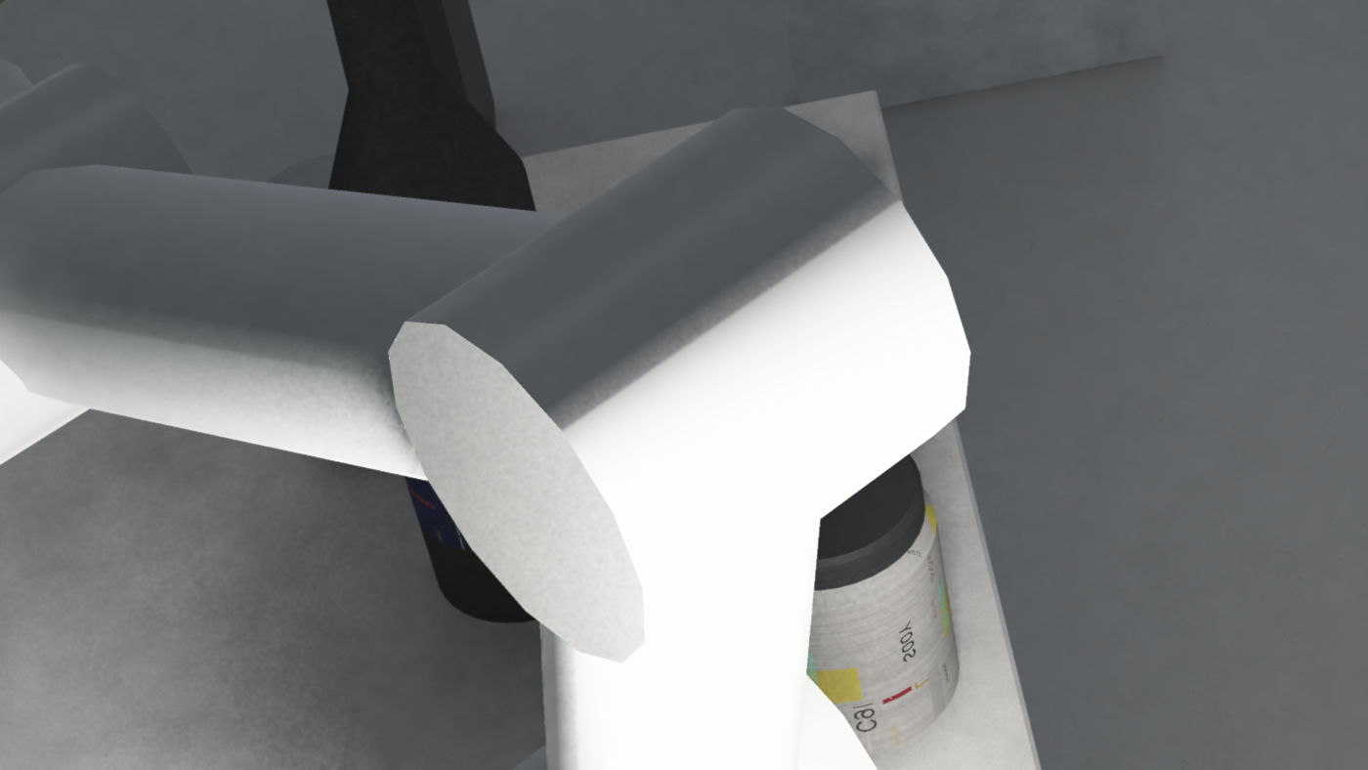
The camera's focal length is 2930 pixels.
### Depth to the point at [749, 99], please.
3.033 m.

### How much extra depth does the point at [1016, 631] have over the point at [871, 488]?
1.361 m.

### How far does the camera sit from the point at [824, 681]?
1.048 m.

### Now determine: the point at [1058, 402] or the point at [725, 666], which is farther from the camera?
The point at [1058, 402].

